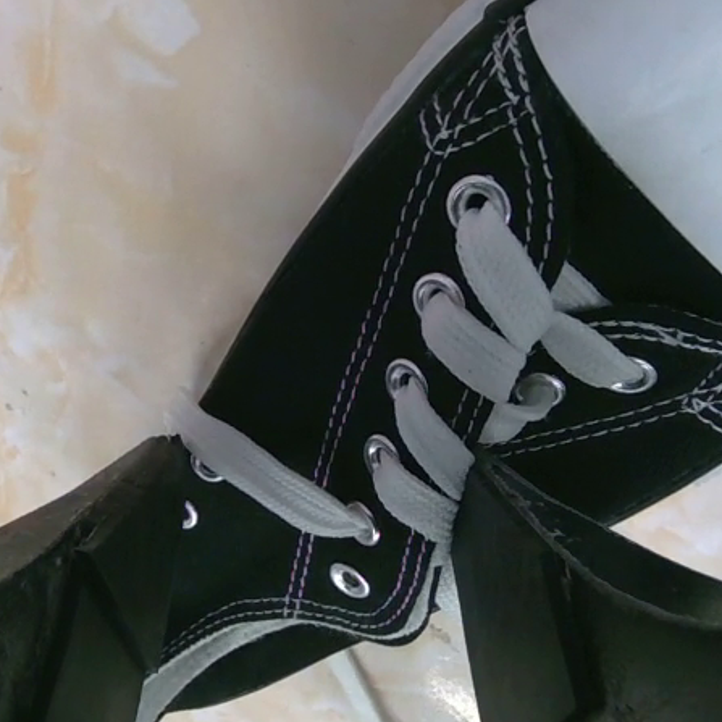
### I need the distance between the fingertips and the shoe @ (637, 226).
8.0 centimeters

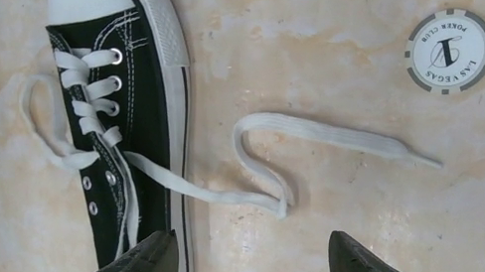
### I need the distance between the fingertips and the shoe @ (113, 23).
17.1 centimeters

